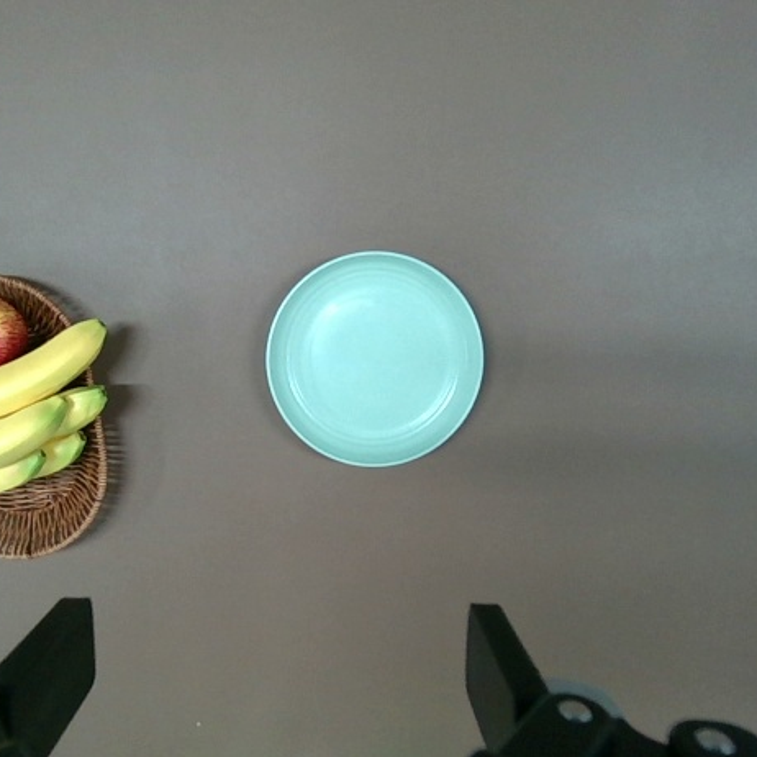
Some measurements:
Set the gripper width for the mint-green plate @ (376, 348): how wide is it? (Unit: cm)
19.8 cm
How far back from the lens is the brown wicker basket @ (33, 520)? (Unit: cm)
64.0 cm
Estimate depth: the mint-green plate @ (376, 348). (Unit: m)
0.600 m
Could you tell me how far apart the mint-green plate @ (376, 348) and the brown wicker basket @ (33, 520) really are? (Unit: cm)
38.5 cm
